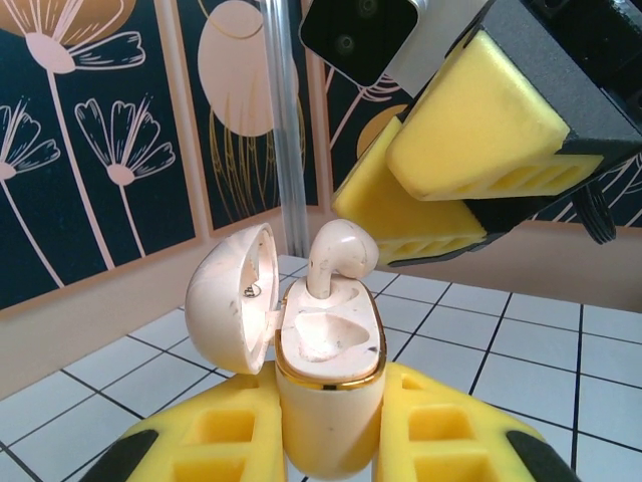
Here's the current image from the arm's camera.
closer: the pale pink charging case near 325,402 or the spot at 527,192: pale pink charging case near 325,402
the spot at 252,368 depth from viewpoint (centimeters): 7.3
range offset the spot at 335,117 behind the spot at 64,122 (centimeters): 30.2
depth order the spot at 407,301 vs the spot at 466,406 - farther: spot at 407,301
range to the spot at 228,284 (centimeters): 7.0
